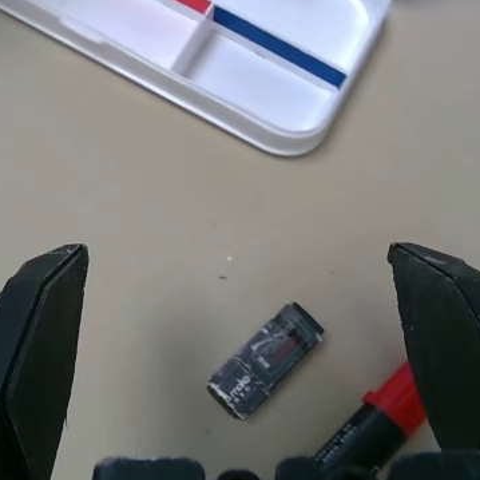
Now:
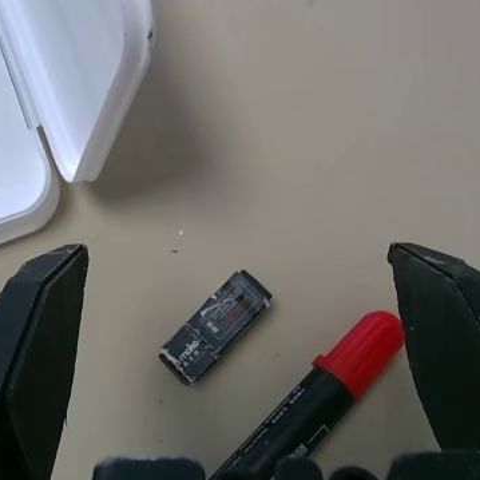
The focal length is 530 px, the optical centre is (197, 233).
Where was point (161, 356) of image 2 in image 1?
[211, 390]
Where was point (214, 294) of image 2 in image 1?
[265, 328]
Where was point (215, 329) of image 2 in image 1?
[267, 365]
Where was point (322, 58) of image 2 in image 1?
[377, 81]
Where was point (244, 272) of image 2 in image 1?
[295, 304]
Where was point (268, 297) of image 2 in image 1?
[320, 332]
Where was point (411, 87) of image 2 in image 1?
[468, 113]
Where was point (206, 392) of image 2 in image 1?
[257, 428]
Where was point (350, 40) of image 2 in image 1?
[406, 63]
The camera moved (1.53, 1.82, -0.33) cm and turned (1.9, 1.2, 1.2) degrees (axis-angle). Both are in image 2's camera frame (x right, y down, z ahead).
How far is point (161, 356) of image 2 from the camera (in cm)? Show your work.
In image 1: (211, 390)
Lens distortion: small
With the camera's turn undone = (211, 390) rotated by (-1.9, -1.2, -1.2) degrees = (203, 409)
Shift in y = 409 − 356 = 53 px
Pixels from centre = 409 − 233 = 176 px
Depth = (focal length × move down − pixels from centre × move ahead) / shift = (530 × 1.82 − 176 × (-0.33)) / 53 = (964.6 − (-58.08)) / 53 = 1022.68 / 53 = 19.3 cm
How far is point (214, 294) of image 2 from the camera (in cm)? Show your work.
In image 1: (265, 328)
Lens distortion: small
With the camera's turn undone = (265, 328) rotated by (-1.9, -1.2, -1.2) degrees = (256, 345)
Shift in y = 345 − 294 = 51 px
Pixels from centre = 345 − 233 = 112 px
Depth = (focal length × move down − pixels from centre × move ahead) / shift = (530 × 1.82 − 112 × (-0.33)) / 51 = (964.6 − (-36.96)) / 51 = 1001.56 / 51 = 19.6 cm
